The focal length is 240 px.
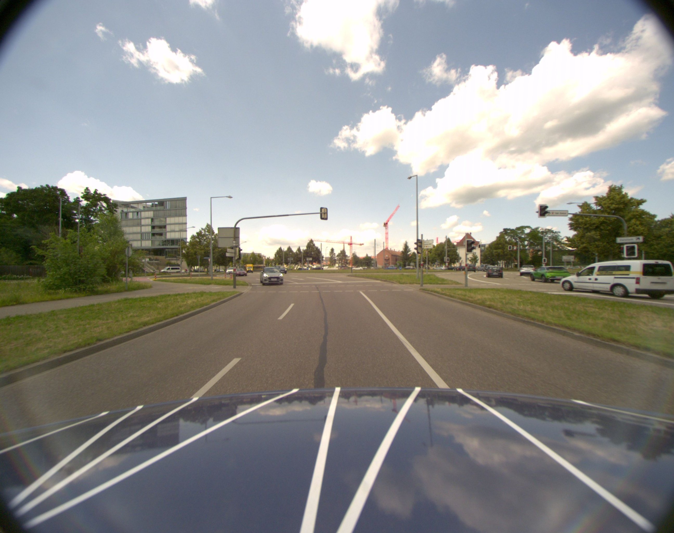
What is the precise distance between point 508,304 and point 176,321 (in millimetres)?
11236

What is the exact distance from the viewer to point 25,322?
6814 mm

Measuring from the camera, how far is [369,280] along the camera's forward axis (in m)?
24.4

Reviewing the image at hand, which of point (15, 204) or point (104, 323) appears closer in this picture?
point (104, 323)

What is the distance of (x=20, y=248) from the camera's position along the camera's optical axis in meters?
35.3

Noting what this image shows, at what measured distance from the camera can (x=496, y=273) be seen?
28323 millimetres

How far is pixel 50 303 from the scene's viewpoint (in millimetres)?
10461

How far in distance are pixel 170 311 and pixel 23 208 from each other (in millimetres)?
52239

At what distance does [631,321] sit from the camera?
235 inches

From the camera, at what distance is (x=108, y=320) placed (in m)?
7.28

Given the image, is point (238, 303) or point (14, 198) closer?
point (238, 303)

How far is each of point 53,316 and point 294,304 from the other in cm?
783

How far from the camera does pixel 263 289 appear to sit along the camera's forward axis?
1826cm

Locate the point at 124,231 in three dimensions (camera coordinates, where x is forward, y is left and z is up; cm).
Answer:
(2041, 1840, 322)

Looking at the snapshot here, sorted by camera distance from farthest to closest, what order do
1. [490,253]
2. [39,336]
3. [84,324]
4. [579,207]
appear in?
[490,253] → [579,207] → [84,324] → [39,336]

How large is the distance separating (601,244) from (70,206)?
246 feet

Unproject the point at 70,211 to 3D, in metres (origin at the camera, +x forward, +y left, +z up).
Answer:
(39.39, 44.59, 9.49)

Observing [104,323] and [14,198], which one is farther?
[14,198]

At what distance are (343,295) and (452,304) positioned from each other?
18.7 feet

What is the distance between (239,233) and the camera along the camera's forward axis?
18202mm

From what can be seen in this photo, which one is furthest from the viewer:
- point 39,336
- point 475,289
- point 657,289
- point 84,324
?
point 475,289

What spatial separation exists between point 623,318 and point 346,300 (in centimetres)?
879

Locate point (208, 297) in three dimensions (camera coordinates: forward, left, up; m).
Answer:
(12.21, 6.67, -1.46)
